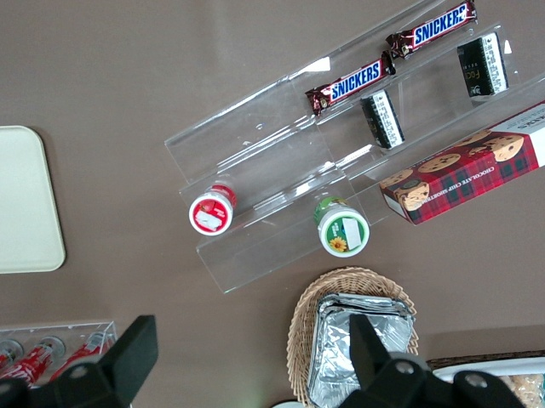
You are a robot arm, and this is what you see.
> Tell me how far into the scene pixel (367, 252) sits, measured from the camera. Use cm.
Roughly 62.2 centimeters
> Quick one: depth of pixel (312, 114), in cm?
Roughly 54.7 centimeters
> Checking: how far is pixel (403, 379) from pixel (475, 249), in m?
Roughly 0.627 meters
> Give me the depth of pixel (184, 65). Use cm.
Roughly 54.2 centimeters
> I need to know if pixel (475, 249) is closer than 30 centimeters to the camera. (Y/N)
N
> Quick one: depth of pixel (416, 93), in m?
Roughly 0.559 meters
